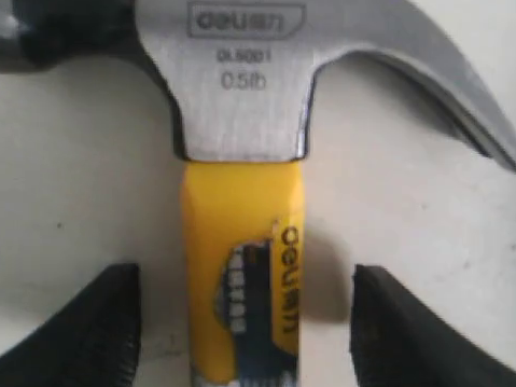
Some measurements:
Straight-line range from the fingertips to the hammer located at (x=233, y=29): 62 millimetres.
